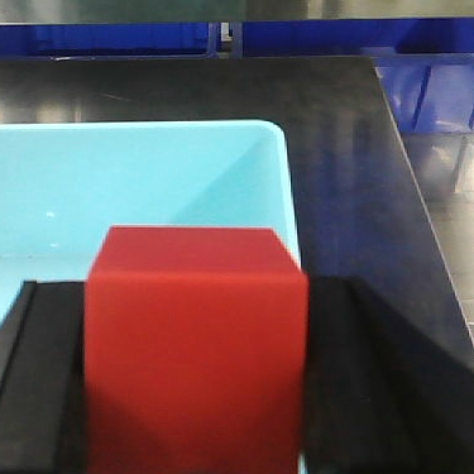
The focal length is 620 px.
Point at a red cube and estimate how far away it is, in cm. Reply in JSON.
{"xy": [195, 311], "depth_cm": 9.1}
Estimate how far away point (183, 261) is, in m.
0.095
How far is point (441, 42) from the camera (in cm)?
126.2
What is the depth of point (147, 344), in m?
0.091
